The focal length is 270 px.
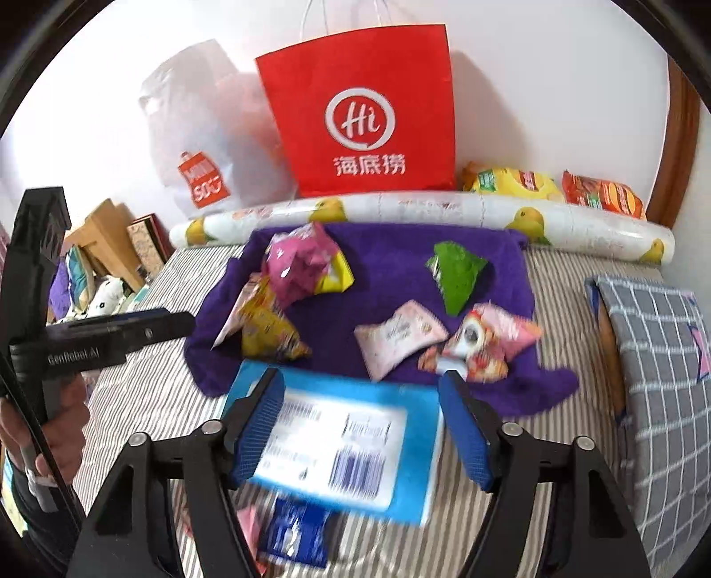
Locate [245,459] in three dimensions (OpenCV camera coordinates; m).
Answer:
(-0.036, 0.049, 0.070)

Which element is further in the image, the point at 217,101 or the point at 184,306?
the point at 184,306

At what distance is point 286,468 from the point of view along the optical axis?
0.144m

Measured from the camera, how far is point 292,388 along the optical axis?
17.9cm

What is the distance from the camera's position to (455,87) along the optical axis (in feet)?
0.981

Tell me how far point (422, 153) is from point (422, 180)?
0.124 feet

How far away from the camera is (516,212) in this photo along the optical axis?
0.888 feet

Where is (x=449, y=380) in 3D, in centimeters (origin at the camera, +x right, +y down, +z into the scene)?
(3.7, 3.3, 10.6)

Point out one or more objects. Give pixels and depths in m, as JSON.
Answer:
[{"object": "fruit-print roll", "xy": [422, 214], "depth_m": 0.304}, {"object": "green packet", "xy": [453, 276], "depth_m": 0.243}, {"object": "pale pink packet", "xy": [398, 338], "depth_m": 0.235}, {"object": "red paper bag", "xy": [365, 111], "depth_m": 0.263}, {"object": "purple towel", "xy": [387, 267], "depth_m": 0.319}, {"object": "blue box", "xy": [347, 440], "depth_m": 0.151}]

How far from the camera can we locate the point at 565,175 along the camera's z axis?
1.111ft

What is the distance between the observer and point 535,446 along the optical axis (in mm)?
61

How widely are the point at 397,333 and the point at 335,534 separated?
18.0cm

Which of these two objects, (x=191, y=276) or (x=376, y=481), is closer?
(x=376, y=481)

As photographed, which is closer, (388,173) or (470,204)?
(470,204)

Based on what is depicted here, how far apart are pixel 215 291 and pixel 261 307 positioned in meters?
0.122

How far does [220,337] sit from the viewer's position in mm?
247

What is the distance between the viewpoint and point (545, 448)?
0.064 meters
